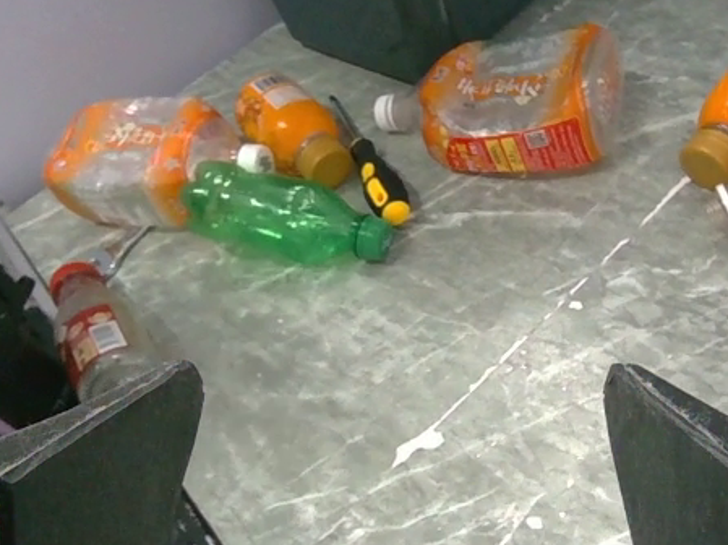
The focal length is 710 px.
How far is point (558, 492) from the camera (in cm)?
37.9
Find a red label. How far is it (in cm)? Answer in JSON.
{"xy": [89, 334], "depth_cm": 47.1}
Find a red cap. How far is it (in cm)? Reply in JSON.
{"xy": [80, 268], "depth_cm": 54.9}
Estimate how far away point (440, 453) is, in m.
0.41
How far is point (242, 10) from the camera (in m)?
0.77
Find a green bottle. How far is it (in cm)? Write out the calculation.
Location: (276, 213)
Endpoints: (276, 254), (296, 178)
Size in pixels = sqrt((296 - 276)^2 + (254 - 178)^2) = 79 px
Actual size ≈ 5.7 cm
Distance = focal length * actual size / size in pixels = 710 * 5.7 / 79 = 51.2 cm
